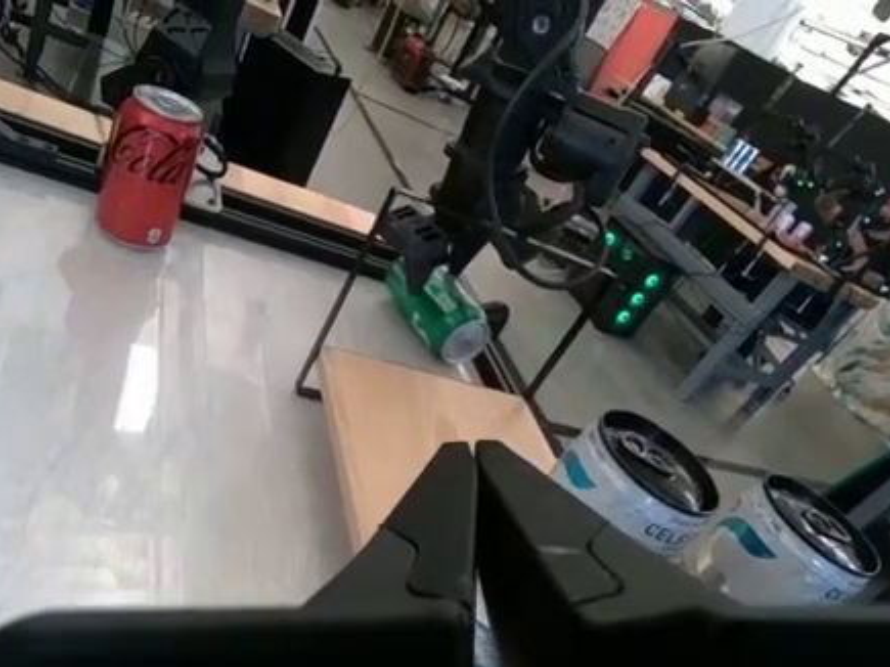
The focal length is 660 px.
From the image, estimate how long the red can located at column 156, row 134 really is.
about 0.135 m
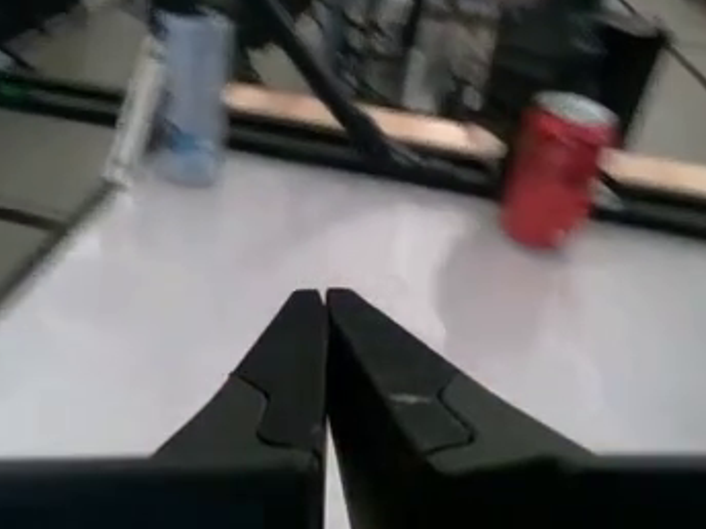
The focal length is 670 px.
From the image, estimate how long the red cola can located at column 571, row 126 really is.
about 0.135 m
